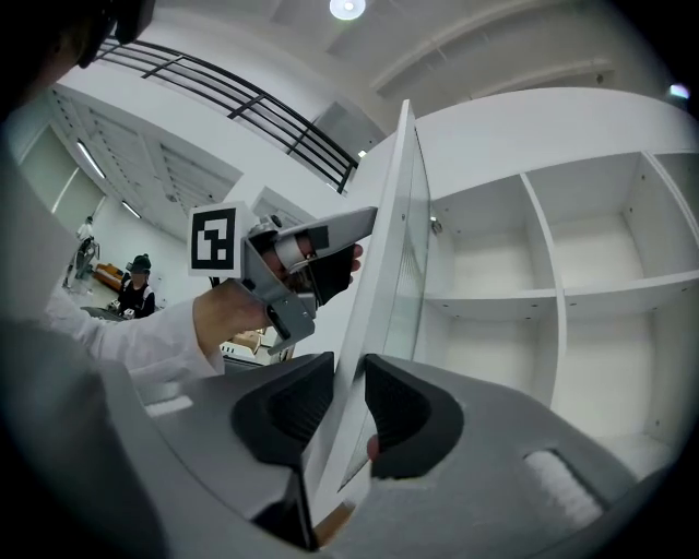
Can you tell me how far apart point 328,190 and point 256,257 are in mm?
1704

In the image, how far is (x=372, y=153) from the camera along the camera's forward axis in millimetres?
1738

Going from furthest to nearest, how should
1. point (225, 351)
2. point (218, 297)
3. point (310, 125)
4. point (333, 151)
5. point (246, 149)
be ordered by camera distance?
point (225, 351) → point (333, 151) → point (310, 125) → point (246, 149) → point (218, 297)

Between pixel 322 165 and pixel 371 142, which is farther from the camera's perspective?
pixel 371 142

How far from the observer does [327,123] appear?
256.0 cm

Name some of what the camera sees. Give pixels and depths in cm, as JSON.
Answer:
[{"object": "cabinet door", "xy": [382, 251], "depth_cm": 12.0}]

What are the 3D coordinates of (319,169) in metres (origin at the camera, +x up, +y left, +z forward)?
(1.258, 0.367, 1.734)

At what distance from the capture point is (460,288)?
521 mm

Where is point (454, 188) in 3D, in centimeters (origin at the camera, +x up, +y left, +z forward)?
(42.9, -50.6, 67.1)

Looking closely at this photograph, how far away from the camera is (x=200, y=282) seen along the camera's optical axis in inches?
34.66

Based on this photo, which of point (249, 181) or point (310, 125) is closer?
point (249, 181)

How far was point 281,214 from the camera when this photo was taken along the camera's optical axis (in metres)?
1.59

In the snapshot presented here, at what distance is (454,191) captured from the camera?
399mm

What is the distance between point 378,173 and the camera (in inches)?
54.19

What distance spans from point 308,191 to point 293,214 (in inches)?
10.59

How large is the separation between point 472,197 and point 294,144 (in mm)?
2054

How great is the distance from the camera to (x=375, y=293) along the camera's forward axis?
0.12 m

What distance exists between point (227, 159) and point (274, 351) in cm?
160.1
